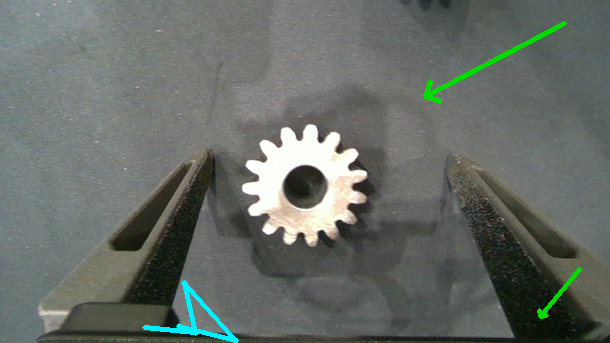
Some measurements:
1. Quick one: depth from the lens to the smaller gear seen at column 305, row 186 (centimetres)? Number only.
12.6
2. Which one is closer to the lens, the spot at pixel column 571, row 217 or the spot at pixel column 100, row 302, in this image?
spot at pixel column 100, row 302
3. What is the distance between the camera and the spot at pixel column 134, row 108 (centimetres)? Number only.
12.5
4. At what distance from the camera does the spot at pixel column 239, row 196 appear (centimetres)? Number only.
13.2
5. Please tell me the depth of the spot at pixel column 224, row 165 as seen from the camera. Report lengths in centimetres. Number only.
13.0
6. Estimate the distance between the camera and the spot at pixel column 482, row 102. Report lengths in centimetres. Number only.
13.0
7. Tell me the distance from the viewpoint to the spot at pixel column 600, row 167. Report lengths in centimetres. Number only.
13.6
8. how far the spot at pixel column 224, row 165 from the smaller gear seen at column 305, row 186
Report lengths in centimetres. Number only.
3.5
